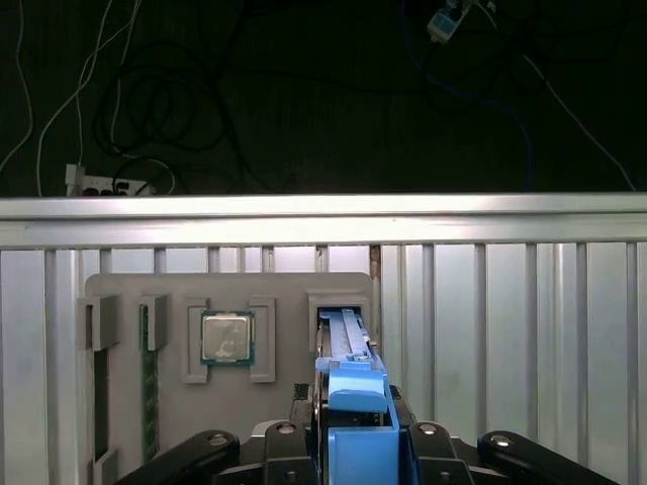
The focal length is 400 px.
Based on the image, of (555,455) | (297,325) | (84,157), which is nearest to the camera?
(555,455)

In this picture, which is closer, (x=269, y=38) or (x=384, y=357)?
(x=384, y=357)

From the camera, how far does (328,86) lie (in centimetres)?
113.1

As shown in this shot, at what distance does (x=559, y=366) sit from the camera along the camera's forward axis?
0.305m

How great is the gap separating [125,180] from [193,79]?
0.343 metres

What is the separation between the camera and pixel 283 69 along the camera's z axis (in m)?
1.126

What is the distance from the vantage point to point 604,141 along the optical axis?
1.160 m

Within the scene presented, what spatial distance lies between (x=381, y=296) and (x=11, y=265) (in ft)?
0.896

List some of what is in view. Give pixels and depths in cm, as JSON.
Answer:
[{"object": "disk", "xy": [356, 394], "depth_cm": 12.0}, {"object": "processor chip", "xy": [227, 336], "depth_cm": 27.6}]

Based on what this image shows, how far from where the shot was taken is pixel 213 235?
294 mm

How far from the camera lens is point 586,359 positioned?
0.306m

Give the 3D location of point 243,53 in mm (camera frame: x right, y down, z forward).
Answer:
(-227, -551, 1122)

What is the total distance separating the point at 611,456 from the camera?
1.006 feet

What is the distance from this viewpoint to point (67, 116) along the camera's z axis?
111.8 cm

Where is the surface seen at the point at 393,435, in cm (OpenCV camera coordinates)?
(2.0, 5.3, 11.2)

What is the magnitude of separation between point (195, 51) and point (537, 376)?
1.171 meters

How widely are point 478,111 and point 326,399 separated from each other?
1.197m

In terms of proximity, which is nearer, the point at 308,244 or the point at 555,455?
the point at 555,455
